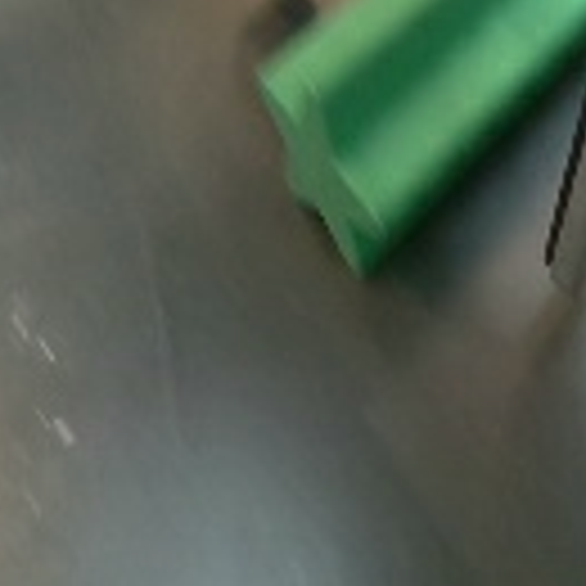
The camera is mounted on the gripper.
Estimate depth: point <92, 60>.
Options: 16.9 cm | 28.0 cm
16.9 cm
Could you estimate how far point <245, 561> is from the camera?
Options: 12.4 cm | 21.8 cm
12.4 cm
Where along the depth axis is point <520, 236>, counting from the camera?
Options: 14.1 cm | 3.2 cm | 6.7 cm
14.1 cm
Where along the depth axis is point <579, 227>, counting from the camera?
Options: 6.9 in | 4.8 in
4.8 in
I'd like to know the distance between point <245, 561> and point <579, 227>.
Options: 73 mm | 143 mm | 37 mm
73 mm
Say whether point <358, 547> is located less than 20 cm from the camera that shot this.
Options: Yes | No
Yes
